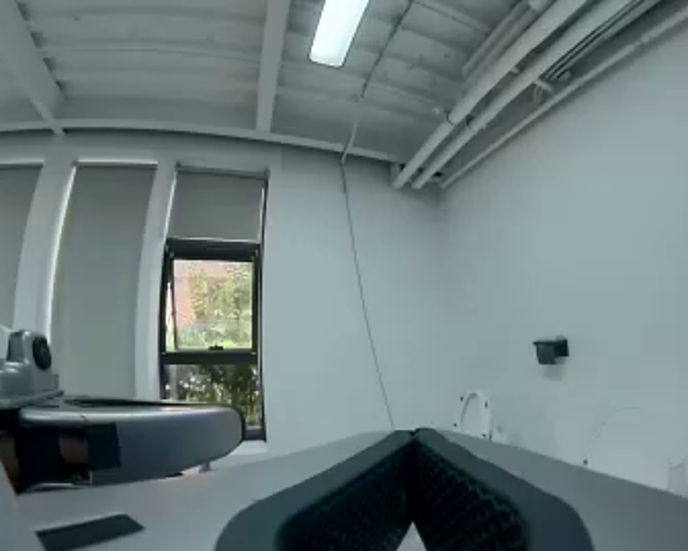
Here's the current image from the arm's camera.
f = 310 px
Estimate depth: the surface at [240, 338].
241.8 centimetres.
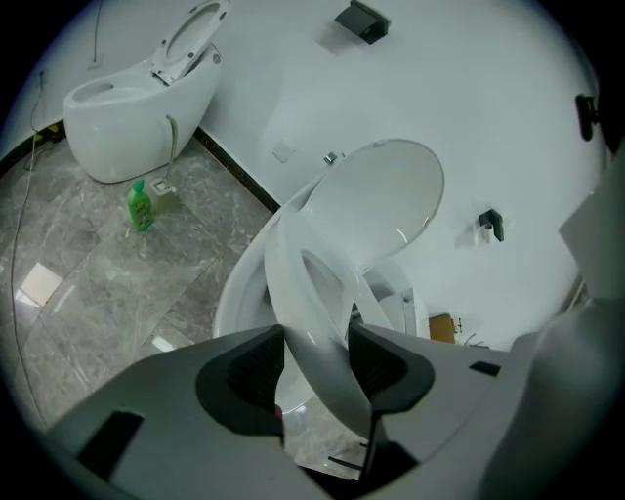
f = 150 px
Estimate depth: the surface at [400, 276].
93.7 centimetres.
